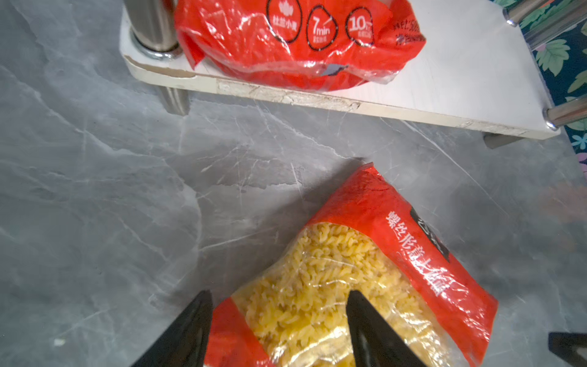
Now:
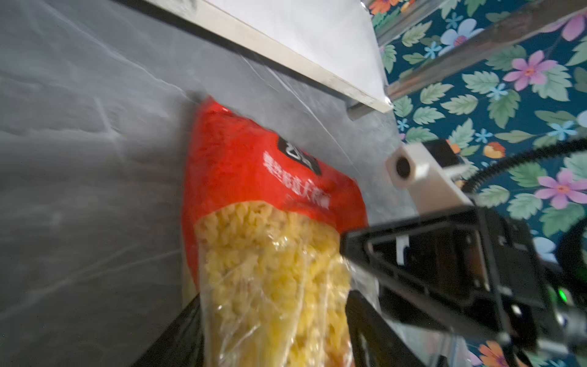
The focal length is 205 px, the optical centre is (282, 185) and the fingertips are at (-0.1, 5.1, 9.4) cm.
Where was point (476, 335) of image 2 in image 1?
out of view
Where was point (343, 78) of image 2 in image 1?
[482, 119]
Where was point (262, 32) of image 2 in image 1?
[403, 107]
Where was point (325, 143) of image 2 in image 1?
[454, 177]
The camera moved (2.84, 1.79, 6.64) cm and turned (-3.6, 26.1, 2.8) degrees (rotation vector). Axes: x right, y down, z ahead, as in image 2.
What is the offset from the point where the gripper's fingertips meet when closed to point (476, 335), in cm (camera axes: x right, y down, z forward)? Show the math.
Same point in image 1: out of view, so can't triangulate
Estimated depth: about 9.1 cm
Right of the camera: about 8.7 cm
Down from the camera: about 6.2 cm
From the fingertips = (right, down, depth) - fingertips = (8.7, 6.2, 9.1) - (-0.1, 5.1, 9.4) = (8.8, 1.1, -0.3) cm
Between the fingers? no
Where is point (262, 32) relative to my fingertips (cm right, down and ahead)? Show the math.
Same point in image 1: (403, 107)
Lens distortion: small
Corrected for the turn = (403, 107) rotated by (3.6, -26.1, -2.8) degrees = (296, 100)
Parallax in y = 100 - 32 = 68 px
Pixels from centre = 100 - 185 = -85 px
Depth = (focal length * move down - pixels from centre * move ahead) / parallax = (205 * 1.79 - (-85) * 6.64) / 68 = (366.95 - (-564.4)) / 68 = 931.35 / 68 = 13.7 cm
Right of the camera: about -1.3 cm
Down from the camera: about -9.6 cm
From the fingertips = (right, down, depth) - fingertips = (-1.3, -9.6, 13.7) - (-0.1, 5.1, 9.4) = (-1.2, -14.7, 4.3) cm
Between the fingers? no
